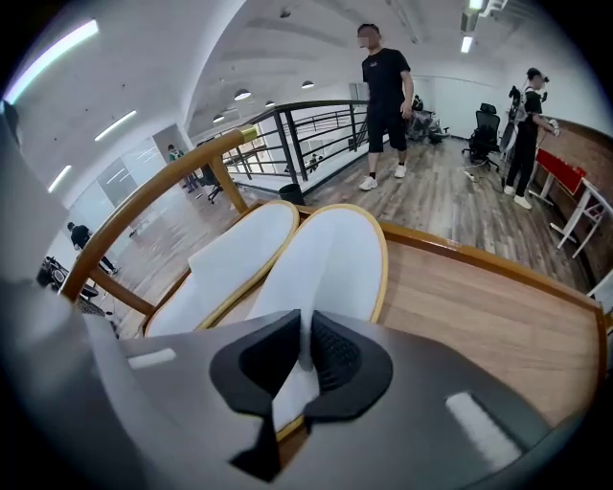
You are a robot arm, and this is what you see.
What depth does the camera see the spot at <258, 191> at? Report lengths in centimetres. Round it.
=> 214
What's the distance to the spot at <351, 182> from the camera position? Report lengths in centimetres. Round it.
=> 170
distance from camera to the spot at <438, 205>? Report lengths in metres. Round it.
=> 1.08
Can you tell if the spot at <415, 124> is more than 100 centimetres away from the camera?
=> Yes
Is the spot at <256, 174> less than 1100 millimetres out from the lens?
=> No
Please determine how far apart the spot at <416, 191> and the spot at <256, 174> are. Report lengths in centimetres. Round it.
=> 237
